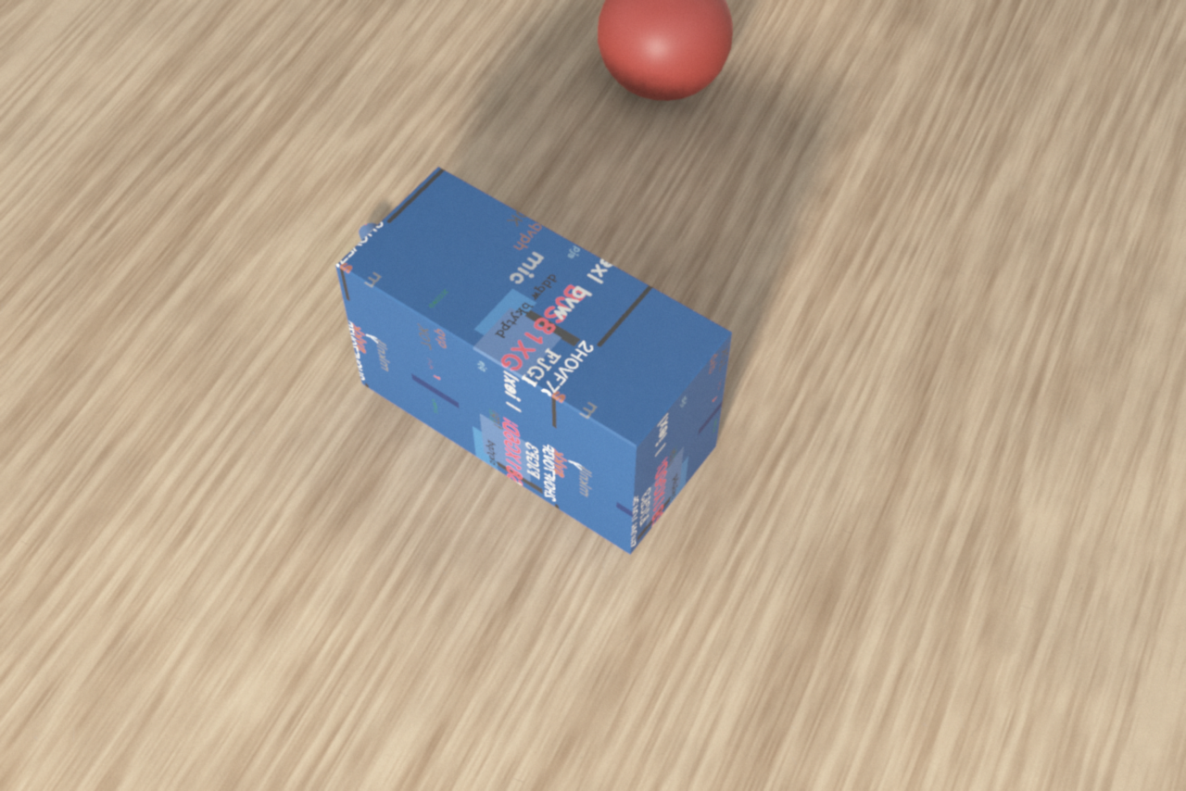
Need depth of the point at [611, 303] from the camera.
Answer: 59.9 cm
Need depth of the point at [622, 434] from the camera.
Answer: 56.5 cm
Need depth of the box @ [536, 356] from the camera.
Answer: 58.4 cm
